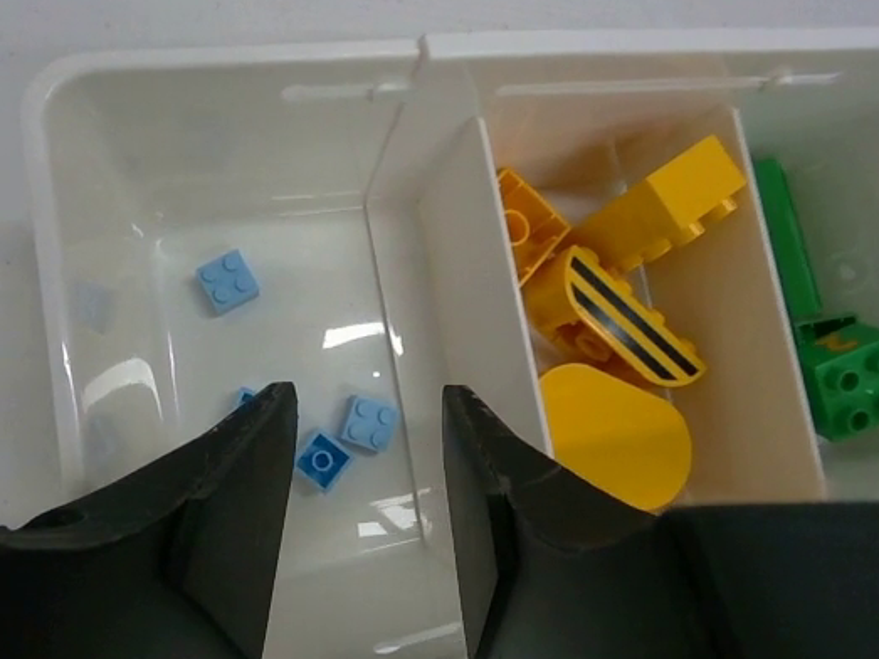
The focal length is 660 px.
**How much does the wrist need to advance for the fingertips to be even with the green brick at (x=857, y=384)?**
~45mm

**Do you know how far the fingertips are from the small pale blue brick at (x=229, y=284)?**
~92mm

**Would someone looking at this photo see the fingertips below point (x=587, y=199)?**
yes

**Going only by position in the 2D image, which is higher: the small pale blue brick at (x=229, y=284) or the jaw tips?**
the small pale blue brick at (x=229, y=284)

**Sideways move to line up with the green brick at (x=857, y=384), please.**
right by 164mm

